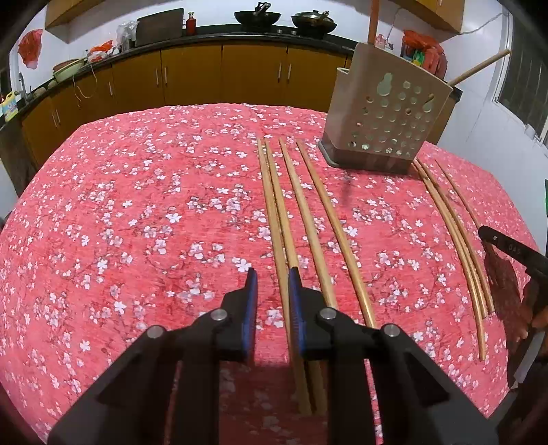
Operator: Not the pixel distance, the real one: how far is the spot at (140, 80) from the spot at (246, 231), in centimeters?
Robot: It's about 143.1 centimeters.
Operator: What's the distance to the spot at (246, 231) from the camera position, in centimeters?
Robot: I'd say 15.9 centimeters.
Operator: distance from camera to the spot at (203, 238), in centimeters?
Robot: 14.9 centimeters.
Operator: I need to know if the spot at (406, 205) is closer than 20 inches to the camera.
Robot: yes
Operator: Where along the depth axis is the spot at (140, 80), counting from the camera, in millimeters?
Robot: I'd estimate 902 millimeters.
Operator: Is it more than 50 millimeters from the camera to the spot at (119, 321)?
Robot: yes
